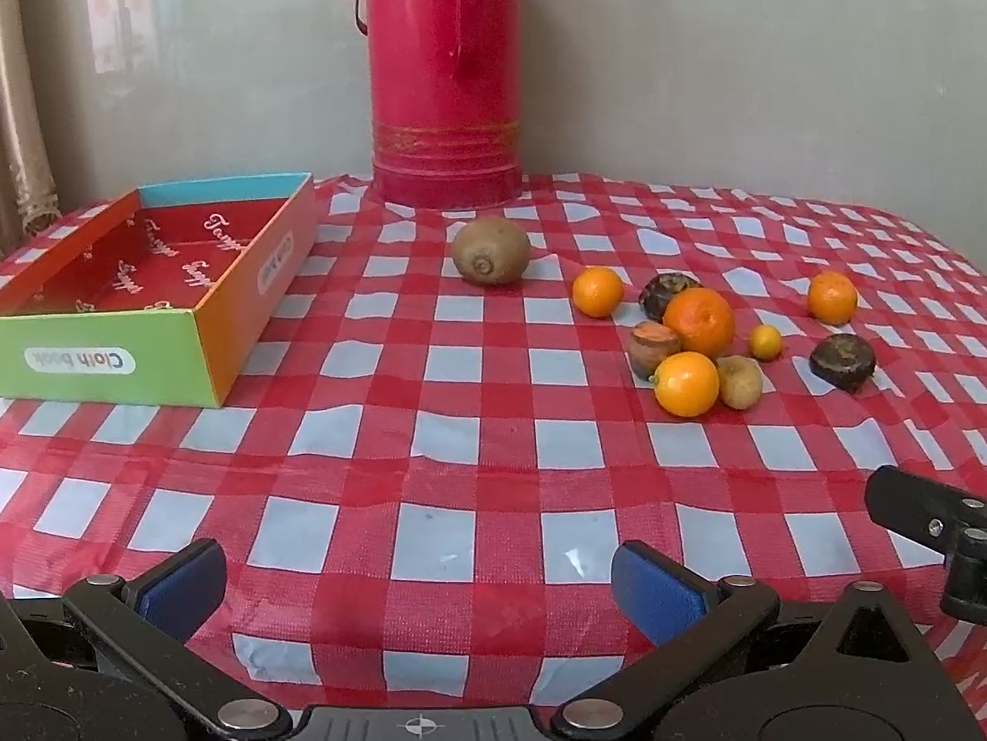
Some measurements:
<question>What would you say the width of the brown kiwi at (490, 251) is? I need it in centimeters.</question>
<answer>5.3cm</answer>
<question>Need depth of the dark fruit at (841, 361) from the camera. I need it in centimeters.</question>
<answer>27.3cm</answer>
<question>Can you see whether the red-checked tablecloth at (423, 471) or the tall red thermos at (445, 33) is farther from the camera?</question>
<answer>The tall red thermos</answer>
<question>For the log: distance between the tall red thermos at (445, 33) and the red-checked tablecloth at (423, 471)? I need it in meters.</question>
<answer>0.375m</answer>
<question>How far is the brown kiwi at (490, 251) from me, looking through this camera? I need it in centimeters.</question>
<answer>36.8cm</answer>
